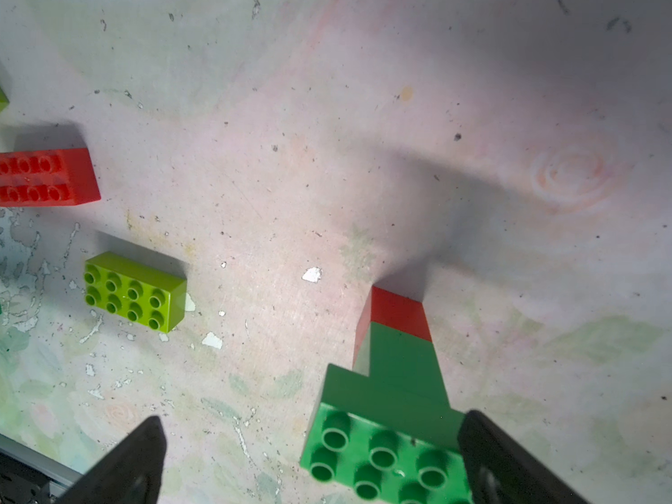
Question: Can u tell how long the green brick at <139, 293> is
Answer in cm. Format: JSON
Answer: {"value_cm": 7}

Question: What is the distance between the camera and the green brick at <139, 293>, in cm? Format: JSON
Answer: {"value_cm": 20}

